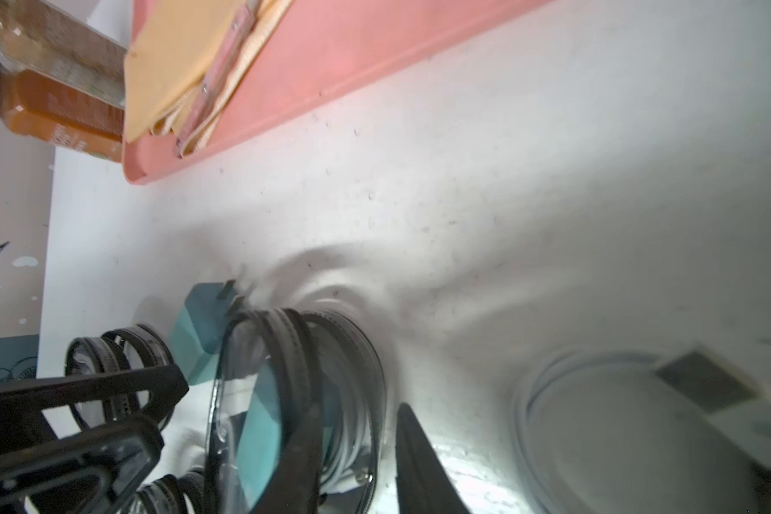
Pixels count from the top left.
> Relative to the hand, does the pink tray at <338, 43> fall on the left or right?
Left, I think.
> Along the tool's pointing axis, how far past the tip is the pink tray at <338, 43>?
12.5 centimetres ahead.
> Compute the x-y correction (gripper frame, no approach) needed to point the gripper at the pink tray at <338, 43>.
Move the gripper 1.2 centimetres left and 11.3 centimetres up.
